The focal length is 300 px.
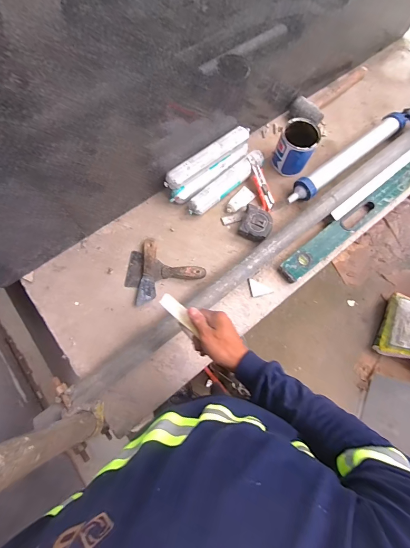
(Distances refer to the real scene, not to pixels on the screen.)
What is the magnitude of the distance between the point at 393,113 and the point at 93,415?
3.844 ft

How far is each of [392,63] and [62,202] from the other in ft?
3.99

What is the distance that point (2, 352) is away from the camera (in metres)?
1.00

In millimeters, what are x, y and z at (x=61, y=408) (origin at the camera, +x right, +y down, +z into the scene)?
(-299, 277, 639)

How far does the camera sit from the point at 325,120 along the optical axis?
3.193 feet

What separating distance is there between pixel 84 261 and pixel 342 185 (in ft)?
2.37

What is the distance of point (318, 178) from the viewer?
838 mm

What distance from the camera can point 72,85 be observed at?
43.1 cm

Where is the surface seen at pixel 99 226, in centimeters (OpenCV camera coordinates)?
(-28.2, -12.7, 79.4)

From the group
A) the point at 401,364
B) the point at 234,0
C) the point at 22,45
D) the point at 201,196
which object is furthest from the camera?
the point at 401,364

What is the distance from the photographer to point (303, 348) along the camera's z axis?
1.56 metres

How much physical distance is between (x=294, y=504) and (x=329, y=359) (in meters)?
1.48

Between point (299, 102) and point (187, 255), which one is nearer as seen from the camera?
point (187, 255)

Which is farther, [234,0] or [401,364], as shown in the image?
[401,364]

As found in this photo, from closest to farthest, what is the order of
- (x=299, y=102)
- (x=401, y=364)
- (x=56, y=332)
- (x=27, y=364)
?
(x=56, y=332)
(x=299, y=102)
(x=27, y=364)
(x=401, y=364)

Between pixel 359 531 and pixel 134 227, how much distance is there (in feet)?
2.41

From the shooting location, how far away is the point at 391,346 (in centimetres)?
142.6

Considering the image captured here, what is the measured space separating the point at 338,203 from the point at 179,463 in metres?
0.75

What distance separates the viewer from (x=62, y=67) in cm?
40.0

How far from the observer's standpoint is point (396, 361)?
4.791 feet

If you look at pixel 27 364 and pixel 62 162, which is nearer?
pixel 62 162

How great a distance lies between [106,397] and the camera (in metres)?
0.71

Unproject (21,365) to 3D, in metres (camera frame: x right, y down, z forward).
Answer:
(-0.648, 0.318, 1.072)
